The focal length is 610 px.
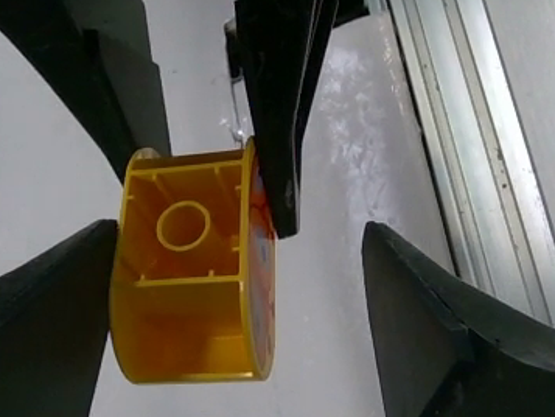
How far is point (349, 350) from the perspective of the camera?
443 mm

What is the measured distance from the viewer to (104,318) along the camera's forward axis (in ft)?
0.453

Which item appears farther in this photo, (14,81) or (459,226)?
(14,81)

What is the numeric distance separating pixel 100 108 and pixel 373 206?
12.46 inches

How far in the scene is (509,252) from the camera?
406 mm

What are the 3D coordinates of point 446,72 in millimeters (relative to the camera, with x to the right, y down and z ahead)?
(124, -100, 442)

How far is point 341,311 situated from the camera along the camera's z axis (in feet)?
1.477

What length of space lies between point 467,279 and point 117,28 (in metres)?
0.325

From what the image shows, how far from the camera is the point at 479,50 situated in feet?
1.414

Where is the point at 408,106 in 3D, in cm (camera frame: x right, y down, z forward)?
(9.6, -7.5, 44.5)

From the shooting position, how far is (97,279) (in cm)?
13.2

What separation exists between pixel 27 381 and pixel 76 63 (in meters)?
0.079

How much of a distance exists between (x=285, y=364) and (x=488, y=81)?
9.98 inches

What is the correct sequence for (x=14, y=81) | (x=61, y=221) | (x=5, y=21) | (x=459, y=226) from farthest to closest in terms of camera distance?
(x=14, y=81), (x=61, y=221), (x=459, y=226), (x=5, y=21)

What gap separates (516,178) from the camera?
408 mm

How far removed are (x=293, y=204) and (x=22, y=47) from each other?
8.2 centimetres

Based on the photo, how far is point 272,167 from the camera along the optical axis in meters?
0.164

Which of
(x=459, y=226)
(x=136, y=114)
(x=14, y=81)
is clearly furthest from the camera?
(x=14, y=81)

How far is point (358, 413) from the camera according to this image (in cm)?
43.4

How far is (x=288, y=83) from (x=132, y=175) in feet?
0.149

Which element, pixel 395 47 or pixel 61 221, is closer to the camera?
pixel 395 47

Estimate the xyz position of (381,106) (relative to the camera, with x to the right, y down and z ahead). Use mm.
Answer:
(78, -77, 453)

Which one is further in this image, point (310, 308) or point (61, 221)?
point (61, 221)
